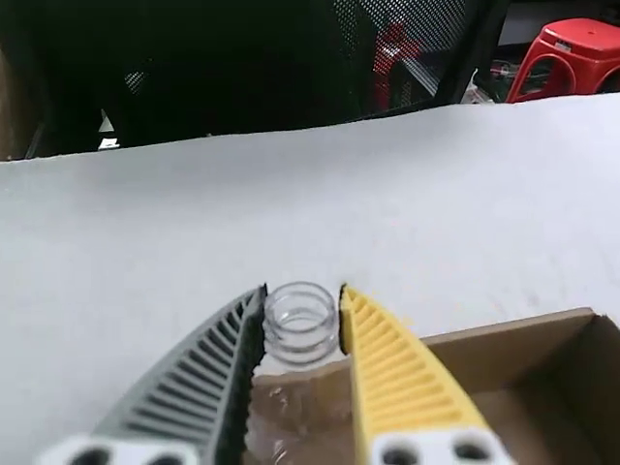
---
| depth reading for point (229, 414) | 8.9 cm |
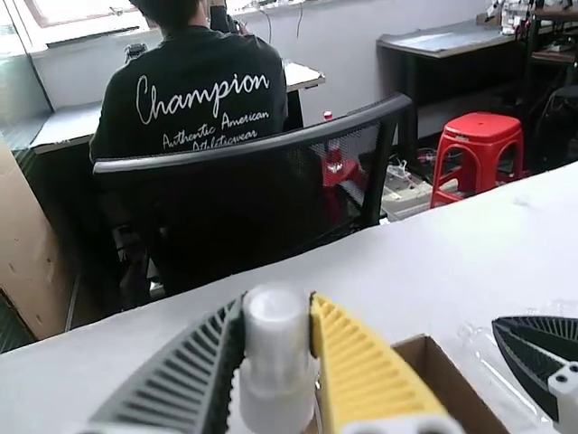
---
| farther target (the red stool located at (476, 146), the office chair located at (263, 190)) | the red stool |
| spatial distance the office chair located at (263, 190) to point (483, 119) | 146.3 cm |
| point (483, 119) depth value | 174.3 cm |
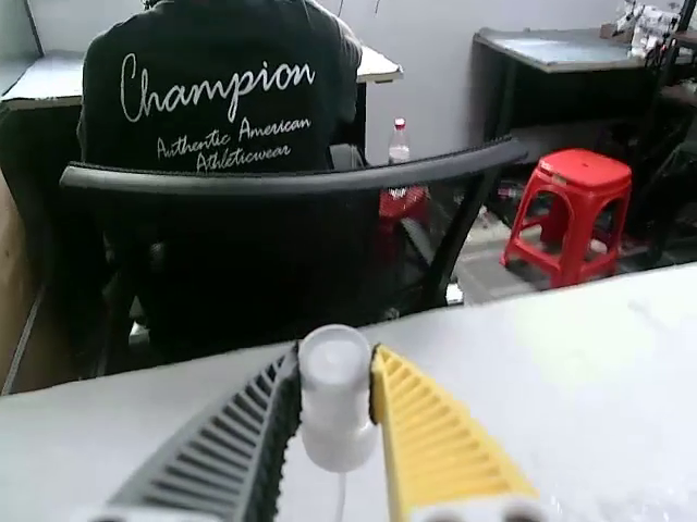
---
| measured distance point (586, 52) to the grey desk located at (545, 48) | 14.8 cm |
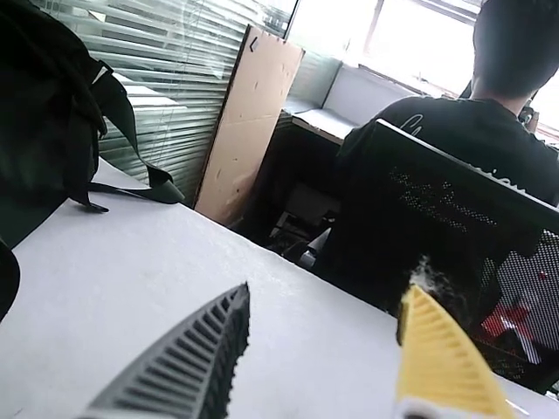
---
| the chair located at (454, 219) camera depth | 57.8 cm |
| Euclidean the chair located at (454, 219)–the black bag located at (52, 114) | 53.9 cm |
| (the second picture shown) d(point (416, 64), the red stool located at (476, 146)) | 64.8 cm |
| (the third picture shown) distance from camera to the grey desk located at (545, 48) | 185.7 cm |
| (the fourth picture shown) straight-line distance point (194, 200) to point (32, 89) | 72.9 cm |
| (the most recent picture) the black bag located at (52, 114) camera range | 43.3 cm |
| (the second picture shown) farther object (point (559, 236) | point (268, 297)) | point (559, 236) |
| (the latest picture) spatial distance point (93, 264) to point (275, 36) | 93.7 cm |
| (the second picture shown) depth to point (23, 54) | 172.7 cm |
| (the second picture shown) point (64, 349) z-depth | 52.7 cm |
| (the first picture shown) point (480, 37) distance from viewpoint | 46.1 cm |
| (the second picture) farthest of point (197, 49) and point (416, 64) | point (416, 64) |
